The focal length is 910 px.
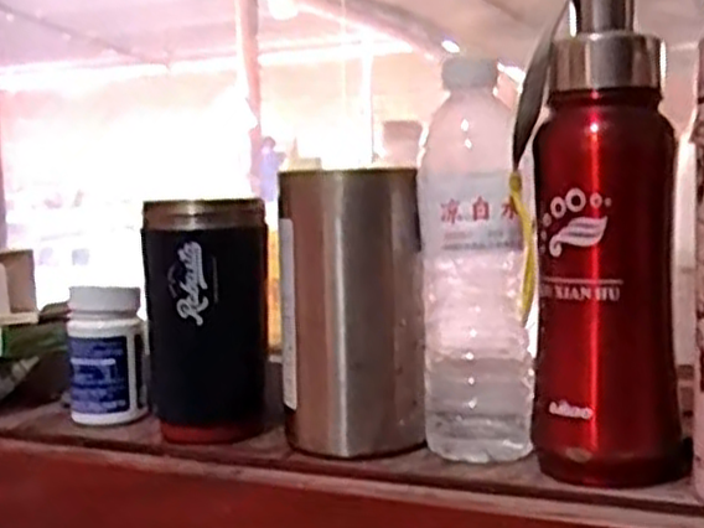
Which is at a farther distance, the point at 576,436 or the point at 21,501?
the point at 21,501

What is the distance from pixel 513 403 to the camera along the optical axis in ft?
1.703

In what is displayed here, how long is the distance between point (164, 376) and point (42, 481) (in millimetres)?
96

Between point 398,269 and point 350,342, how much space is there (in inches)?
1.92

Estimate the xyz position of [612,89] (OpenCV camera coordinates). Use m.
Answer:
(0.127, -0.084, 0.442)

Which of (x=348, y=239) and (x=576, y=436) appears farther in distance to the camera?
(x=348, y=239)

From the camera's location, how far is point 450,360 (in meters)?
0.514

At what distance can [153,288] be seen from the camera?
552 mm

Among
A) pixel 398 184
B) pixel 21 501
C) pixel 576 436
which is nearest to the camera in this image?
pixel 576 436

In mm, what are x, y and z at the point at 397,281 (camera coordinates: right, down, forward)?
(25, 10, 504)

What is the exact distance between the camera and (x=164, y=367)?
55.3cm

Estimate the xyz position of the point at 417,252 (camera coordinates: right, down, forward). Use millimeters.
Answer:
(36, -6, 504)

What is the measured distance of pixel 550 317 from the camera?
0.456 metres

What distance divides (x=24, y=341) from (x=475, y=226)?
0.328 meters

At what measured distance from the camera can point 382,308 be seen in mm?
508

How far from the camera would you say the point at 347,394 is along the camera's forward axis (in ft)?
1.675

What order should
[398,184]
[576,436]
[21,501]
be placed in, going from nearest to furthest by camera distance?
[576,436] → [398,184] → [21,501]

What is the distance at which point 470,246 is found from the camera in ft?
1.561

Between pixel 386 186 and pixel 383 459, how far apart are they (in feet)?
0.488

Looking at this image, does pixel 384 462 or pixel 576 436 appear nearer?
pixel 576 436

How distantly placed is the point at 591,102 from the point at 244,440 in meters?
0.275

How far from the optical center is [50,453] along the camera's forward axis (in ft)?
1.809

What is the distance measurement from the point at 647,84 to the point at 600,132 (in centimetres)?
3.1
